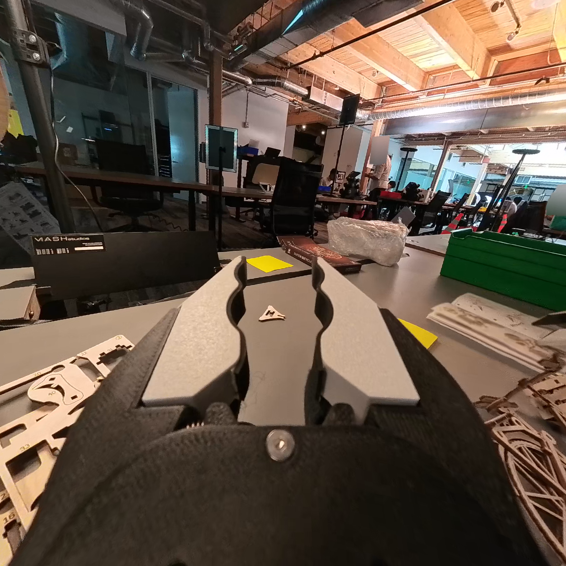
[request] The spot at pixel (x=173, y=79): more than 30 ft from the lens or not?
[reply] no
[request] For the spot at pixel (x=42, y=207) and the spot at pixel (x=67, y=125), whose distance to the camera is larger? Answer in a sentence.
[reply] The spot at pixel (x=67, y=125) is further.
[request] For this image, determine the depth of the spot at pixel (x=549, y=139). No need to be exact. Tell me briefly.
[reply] About 15 ft.
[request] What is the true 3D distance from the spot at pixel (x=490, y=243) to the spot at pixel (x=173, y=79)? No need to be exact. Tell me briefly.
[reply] About 21 ft, straight-line.
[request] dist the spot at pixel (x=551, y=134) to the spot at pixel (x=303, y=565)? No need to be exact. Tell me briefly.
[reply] About 25 ft.
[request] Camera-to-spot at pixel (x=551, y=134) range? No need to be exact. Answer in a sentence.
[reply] It's roughly 15 ft from the lens.
